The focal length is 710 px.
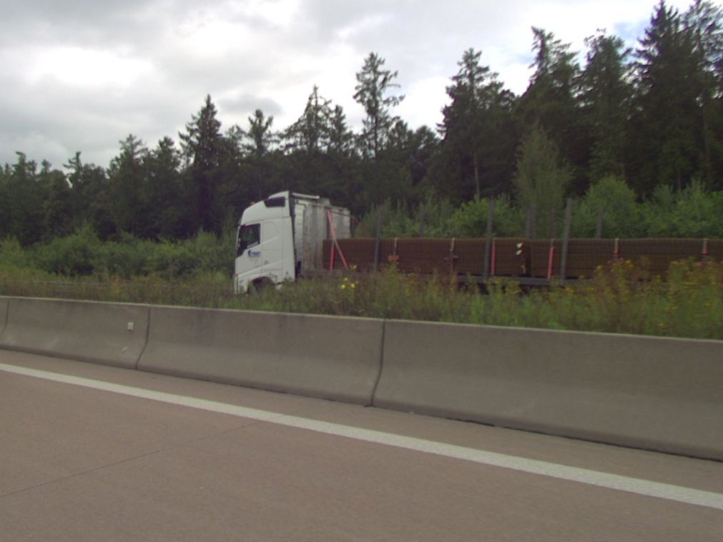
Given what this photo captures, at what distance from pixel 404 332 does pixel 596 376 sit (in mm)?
1743

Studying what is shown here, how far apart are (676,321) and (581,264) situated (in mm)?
11069

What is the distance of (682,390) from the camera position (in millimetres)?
5809

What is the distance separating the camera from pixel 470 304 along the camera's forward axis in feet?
24.0

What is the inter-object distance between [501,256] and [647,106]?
6637 cm

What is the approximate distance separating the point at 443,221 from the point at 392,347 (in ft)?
40.8

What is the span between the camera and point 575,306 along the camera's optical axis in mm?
7542

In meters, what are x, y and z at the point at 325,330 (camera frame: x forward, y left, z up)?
(7.51, 0.39, -0.60)

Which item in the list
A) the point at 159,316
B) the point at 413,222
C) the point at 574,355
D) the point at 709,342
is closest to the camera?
the point at 709,342

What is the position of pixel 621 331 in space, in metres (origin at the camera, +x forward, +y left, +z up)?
(6.66, -2.20, -0.50)

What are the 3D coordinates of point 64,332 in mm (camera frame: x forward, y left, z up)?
(9898, 4328, -889)

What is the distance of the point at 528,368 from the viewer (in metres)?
6.47

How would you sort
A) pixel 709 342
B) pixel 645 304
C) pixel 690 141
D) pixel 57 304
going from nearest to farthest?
1. pixel 709 342
2. pixel 645 304
3. pixel 57 304
4. pixel 690 141

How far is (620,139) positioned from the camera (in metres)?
70.6

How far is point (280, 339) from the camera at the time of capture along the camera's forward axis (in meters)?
7.88

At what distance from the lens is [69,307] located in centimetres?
995

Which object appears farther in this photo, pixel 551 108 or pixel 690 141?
pixel 551 108

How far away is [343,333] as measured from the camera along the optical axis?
743 centimetres

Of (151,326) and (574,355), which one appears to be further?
(151,326)

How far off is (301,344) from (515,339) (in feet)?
7.49

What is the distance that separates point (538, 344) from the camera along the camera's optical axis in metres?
6.43

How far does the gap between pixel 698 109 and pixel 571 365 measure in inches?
2848
